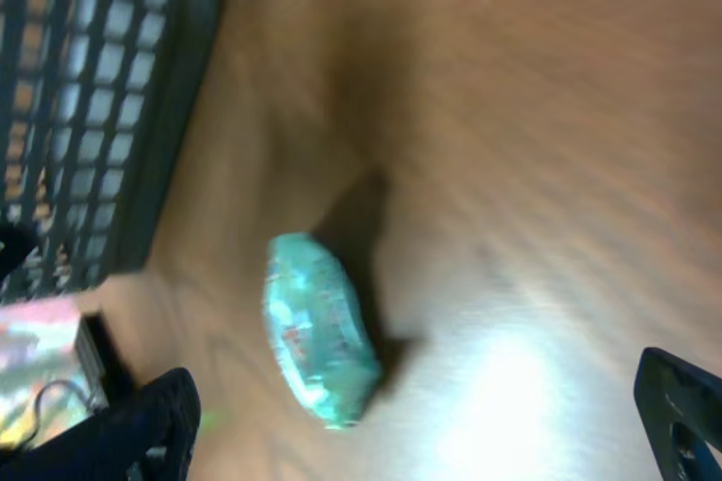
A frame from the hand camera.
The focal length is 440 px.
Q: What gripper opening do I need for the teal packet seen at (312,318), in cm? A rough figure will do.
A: 5
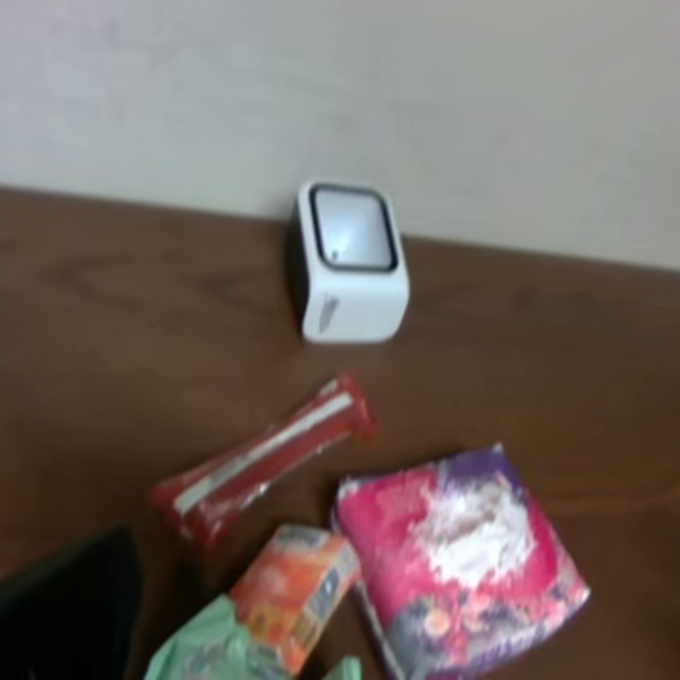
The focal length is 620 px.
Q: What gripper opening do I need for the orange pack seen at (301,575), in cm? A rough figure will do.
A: 5
